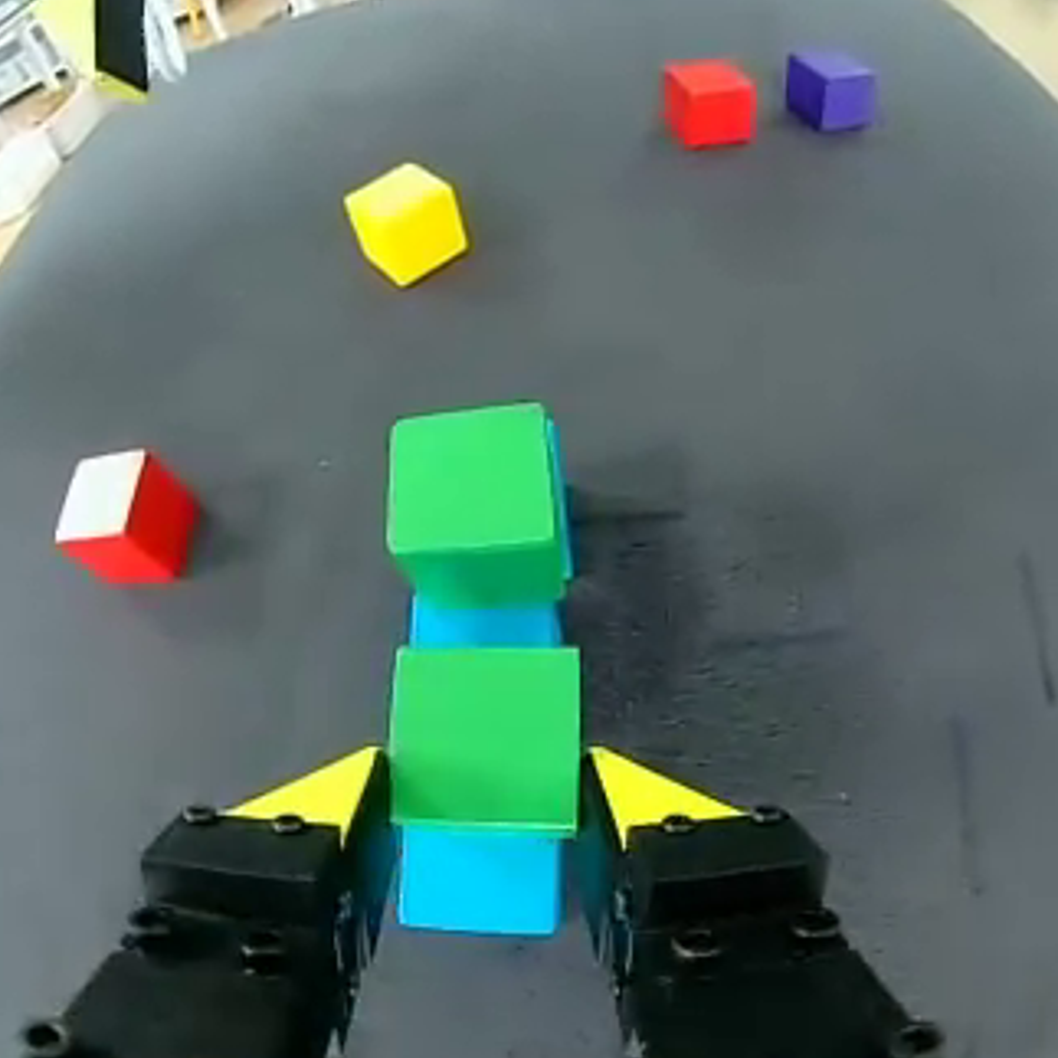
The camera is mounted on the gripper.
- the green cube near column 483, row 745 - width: 2.8 cm.
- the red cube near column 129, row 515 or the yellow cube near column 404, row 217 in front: The red cube.
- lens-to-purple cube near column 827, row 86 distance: 24.1 cm.
